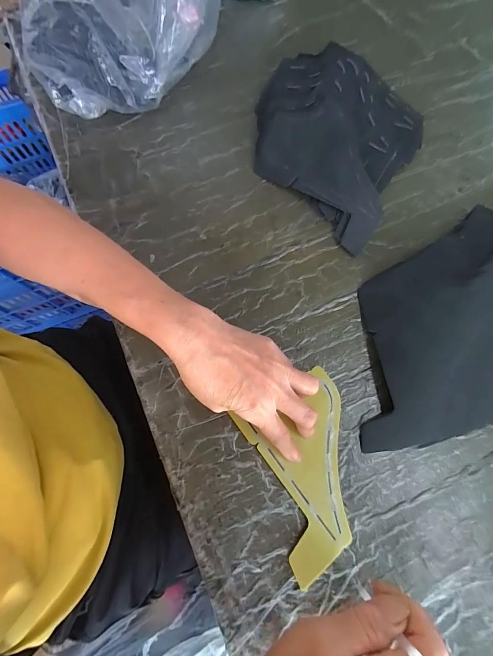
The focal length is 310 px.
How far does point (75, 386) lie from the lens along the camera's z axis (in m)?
0.343

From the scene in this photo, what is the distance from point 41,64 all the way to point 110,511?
53.1 cm

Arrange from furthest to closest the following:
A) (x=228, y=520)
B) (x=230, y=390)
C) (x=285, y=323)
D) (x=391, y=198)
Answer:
(x=391, y=198) → (x=285, y=323) → (x=228, y=520) → (x=230, y=390)

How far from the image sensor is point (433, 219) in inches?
14.53

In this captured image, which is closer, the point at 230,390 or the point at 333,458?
the point at 230,390

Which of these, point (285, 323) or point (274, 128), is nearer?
point (285, 323)

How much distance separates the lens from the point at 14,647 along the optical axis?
28.6 cm

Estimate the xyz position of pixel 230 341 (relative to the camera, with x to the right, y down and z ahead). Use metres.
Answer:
(-0.013, 0.011, 0.249)

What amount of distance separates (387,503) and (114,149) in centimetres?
51.1

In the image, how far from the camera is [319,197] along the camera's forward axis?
36.4 cm

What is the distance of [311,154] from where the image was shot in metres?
0.355

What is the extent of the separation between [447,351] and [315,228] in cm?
19.4

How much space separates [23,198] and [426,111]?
48.5cm

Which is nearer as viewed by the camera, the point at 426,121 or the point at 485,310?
the point at 485,310

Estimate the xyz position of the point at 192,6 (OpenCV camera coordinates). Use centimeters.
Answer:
(-5.9, -35.7, 34.2)

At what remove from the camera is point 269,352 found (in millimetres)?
257

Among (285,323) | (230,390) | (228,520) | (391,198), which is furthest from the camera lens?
(391,198)

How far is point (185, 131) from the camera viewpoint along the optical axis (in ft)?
1.327

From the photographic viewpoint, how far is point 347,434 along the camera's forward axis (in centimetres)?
30.2

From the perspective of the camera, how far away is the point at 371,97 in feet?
1.248

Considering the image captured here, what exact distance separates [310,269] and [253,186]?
0.133 metres

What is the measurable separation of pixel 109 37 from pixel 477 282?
1.561ft

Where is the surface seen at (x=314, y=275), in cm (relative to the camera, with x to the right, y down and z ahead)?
(7.8, -6.0, 35.1)
